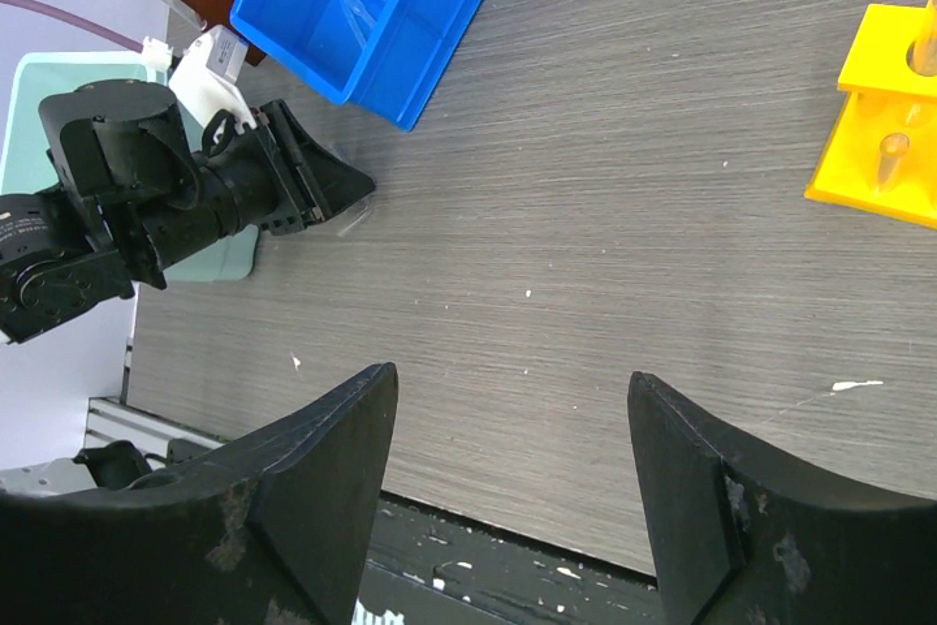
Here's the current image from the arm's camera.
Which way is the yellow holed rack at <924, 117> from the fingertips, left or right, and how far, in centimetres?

I'd say 23.2 centimetres right.

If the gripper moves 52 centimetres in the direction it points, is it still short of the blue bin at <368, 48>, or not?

No

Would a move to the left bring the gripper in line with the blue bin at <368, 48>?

Yes

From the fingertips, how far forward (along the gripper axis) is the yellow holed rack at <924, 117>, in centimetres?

Approximately 20.6 centimetres.

